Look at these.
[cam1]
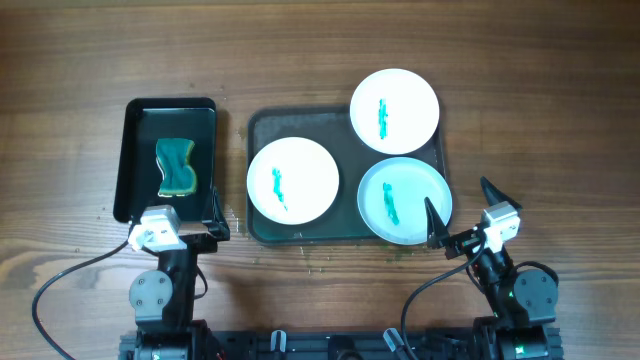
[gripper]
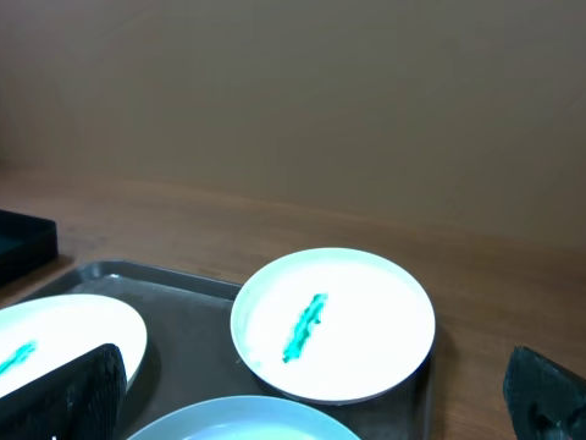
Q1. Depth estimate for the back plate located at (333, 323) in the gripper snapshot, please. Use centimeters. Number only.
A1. 38.6

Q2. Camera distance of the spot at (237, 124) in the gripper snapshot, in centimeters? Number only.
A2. 67.0

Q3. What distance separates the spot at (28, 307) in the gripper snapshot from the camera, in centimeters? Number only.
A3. 39.6

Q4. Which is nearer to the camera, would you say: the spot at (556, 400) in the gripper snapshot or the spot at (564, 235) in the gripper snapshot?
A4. spot at (556, 400) in the gripper snapshot

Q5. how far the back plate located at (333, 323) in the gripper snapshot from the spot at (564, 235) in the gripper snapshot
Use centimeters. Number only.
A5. 38.9

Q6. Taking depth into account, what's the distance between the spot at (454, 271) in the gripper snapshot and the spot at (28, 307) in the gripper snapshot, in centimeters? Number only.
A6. 47.0

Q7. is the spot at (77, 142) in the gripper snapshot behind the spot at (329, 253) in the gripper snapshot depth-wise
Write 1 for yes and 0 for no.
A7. 1

